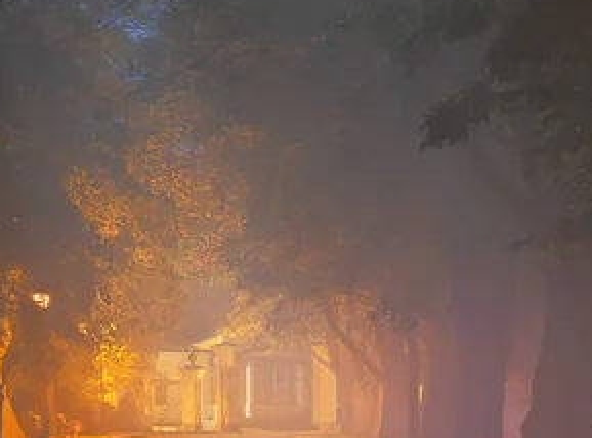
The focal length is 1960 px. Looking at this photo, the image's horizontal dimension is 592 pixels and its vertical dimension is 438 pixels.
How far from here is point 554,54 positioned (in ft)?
69.8

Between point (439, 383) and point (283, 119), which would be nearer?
point (283, 119)

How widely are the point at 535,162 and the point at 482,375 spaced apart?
20481mm

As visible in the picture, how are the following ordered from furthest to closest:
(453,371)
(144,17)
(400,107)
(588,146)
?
(453,371) → (144,17) → (400,107) → (588,146)

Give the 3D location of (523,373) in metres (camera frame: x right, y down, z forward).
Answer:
(6.88, 4.68, 59.06)

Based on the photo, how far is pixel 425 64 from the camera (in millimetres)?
32001

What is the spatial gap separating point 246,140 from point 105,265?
16.4 meters

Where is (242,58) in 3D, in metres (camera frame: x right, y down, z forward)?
(-1.09, -3.28, 40.16)

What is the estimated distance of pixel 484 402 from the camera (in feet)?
163

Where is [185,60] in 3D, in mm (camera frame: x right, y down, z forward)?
(-2634, -3777, 46779)

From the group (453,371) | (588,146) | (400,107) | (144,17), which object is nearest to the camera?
(588,146)

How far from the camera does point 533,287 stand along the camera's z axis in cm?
4867

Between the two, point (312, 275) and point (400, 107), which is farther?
point (312, 275)

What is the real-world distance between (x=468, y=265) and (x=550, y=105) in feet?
78.4

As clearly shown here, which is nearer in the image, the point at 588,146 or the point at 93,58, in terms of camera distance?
the point at 588,146

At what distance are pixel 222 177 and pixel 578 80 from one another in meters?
35.9

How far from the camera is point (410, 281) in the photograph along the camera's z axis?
54399mm

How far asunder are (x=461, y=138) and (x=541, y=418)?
704 inches

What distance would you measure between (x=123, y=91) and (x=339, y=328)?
1019 inches

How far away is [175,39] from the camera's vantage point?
50502mm

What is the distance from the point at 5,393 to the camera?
2544 inches

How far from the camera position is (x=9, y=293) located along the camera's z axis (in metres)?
57.5

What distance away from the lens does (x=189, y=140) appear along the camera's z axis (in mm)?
55510
